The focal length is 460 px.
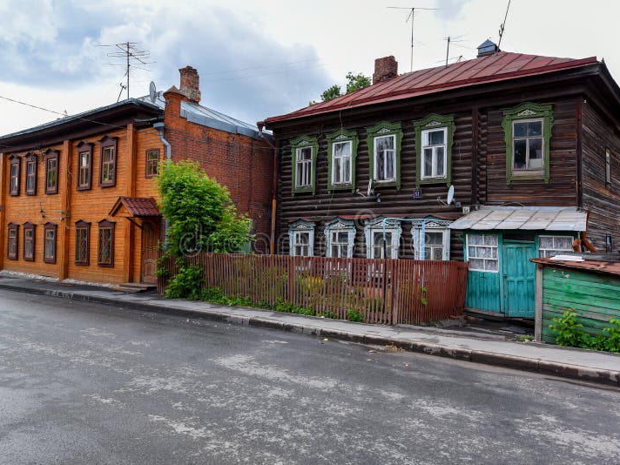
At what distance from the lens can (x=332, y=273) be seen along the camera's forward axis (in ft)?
37.5

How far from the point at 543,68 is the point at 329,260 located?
26.2 ft

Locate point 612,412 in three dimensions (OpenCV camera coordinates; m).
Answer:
(3.53, 2.10, 5.35)

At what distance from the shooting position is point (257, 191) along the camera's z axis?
19785 mm

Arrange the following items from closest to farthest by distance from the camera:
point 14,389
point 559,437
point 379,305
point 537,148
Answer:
point 559,437 < point 14,389 < point 379,305 < point 537,148

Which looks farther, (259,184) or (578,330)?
(259,184)

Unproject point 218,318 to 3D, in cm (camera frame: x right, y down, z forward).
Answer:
(-238, 222, 1188)

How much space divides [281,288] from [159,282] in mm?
5532

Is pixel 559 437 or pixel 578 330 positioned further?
pixel 578 330

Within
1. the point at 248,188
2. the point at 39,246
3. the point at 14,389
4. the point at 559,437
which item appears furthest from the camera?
the point at 39,246

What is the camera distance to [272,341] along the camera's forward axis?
9040 millimetres

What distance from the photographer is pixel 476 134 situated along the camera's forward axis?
46.2 ft

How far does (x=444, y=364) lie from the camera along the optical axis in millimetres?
7594

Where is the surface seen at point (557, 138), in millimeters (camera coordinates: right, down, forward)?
(6914, -2637, 12816)

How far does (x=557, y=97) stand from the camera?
12816mm

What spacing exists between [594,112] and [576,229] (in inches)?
198

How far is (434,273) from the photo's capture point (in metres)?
11.1

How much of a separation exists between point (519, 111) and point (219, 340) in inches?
417

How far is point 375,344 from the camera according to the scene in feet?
29.9

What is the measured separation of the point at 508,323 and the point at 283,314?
5811mm

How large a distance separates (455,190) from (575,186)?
3263mm

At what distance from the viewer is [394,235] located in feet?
51.5

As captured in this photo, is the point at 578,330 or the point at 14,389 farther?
the point at 578,330
